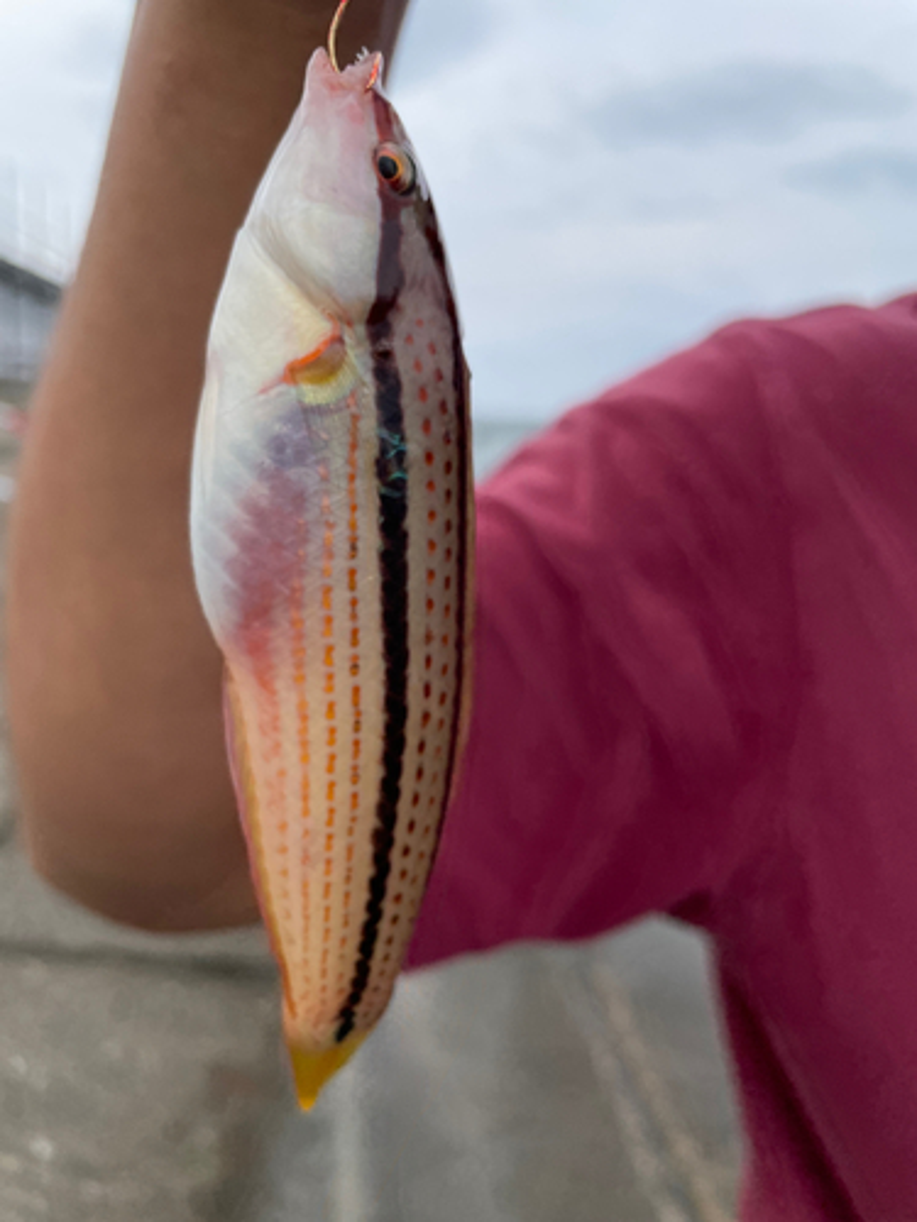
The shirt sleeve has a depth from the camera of 32.4 cm.
